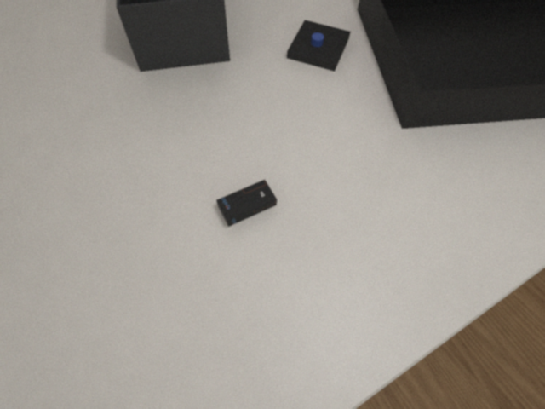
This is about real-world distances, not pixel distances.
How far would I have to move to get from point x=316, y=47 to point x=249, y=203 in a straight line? 23.5cm
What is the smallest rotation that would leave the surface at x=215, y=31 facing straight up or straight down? 90 deg
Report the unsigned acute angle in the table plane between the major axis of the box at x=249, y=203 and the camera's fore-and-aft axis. 60 deg
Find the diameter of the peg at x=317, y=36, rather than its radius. 1.5cm
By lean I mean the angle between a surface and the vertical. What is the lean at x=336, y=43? 90 deg
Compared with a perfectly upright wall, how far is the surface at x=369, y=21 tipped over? 0 deg
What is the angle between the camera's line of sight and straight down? 29 deg
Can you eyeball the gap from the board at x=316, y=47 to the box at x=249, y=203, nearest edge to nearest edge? 18.5cm
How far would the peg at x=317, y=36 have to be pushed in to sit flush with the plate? 0.9cm
